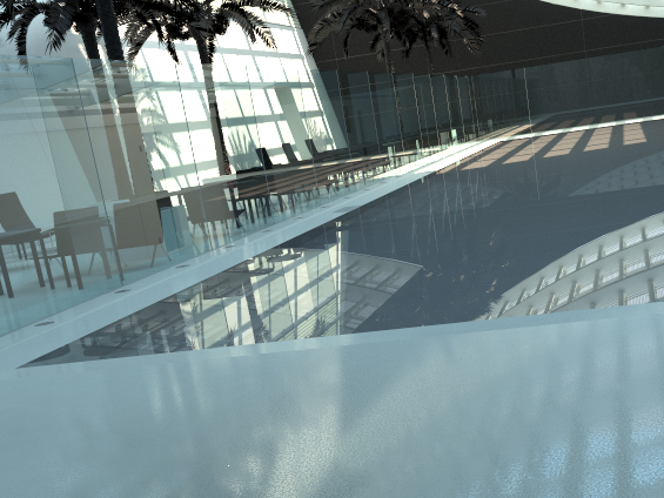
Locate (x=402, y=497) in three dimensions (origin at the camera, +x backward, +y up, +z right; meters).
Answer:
(-4.07, -1.01, 0.28)

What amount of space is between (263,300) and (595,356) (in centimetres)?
490

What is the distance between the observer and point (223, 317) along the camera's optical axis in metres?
9.50

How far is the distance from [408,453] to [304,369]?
2.13 meters

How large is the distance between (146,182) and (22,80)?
2.62 m

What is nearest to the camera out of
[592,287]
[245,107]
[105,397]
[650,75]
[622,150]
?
[105,397]

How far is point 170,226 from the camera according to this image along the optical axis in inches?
557

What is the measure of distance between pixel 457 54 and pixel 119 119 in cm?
3299

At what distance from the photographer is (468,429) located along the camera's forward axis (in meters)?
4.82

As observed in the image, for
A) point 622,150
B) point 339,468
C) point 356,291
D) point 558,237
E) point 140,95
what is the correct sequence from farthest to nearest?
1. point 622,150
2. point 140,95
3. point 558,237
4. point 356,291
5. point 339,468

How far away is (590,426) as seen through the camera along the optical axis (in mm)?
4547

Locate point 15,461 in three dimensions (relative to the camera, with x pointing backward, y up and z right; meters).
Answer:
(-5.63, -1.15, -1.70)

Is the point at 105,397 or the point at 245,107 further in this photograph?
the point at 245,107

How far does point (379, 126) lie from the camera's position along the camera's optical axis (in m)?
26.3

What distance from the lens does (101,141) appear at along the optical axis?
41.7 ft

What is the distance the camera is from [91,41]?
22.1 m

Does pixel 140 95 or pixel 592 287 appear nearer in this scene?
pixel 592 287

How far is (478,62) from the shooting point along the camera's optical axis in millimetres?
44323

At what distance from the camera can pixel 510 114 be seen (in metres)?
43.0

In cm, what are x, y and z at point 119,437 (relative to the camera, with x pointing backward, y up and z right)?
(-576, -105, -118)

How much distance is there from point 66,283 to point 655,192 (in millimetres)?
8010

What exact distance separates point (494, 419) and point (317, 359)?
2.18 metres

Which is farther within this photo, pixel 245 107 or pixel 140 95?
pixel 245 107
